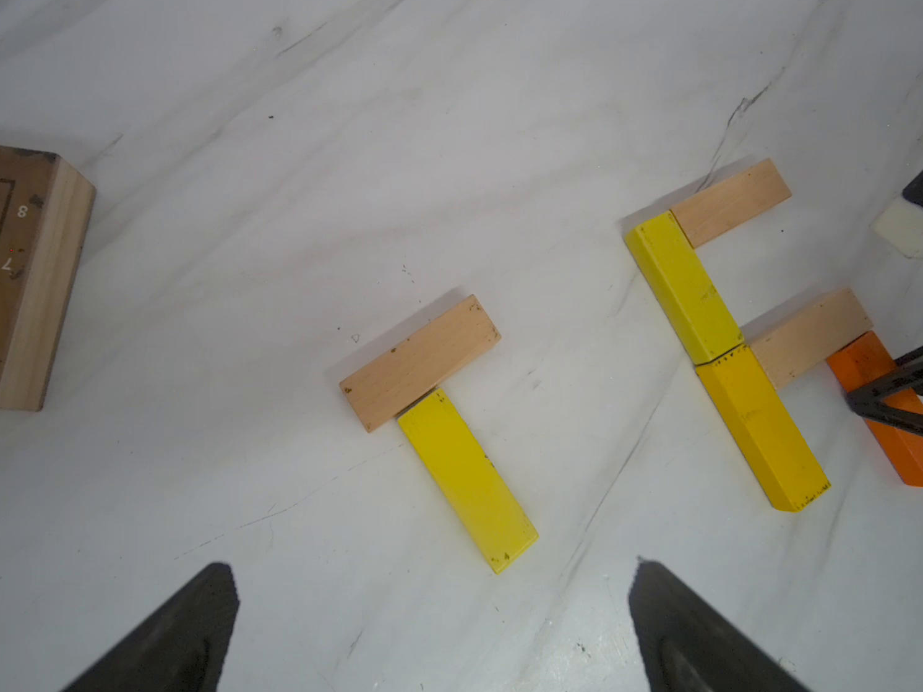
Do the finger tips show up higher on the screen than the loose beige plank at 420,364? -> no
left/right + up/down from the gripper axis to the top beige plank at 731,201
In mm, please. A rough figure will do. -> right: 194 millimetres and up: 48 millimetres
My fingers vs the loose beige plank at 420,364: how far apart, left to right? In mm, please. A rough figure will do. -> left: 8 millimetres
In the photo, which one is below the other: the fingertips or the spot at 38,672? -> the spot at 38,672
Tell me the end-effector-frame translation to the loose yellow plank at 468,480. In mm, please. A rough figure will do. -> right: 17 millimetres, down: 65 millimetres and forward: 103 millimetres
